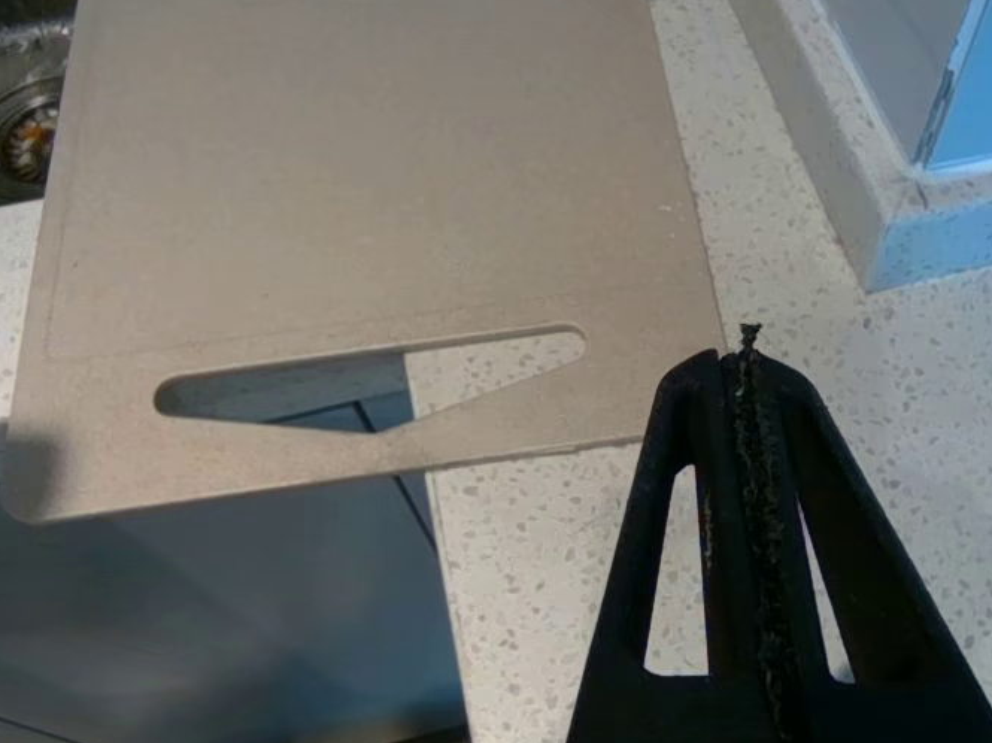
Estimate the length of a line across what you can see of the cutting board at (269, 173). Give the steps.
True size: about 24.3 cm
Edge pixels: (47, 203), (673, 119)
Size in the image = sqrt((673 - 47)^2 + (203 - 119)^2) = 632 px
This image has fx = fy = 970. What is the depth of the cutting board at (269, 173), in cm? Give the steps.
Distance from the camera = focal length * true size / size in the image = 970 * 24.3 / 632 = 37.3 cm
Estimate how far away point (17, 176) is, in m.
0.666
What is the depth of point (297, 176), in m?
0.370
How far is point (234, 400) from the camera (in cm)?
34.2
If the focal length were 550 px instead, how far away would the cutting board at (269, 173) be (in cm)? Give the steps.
Distance from the camera = focal length * true size / size in the image = 550 * 24.3 / 632 = 21.1 cm
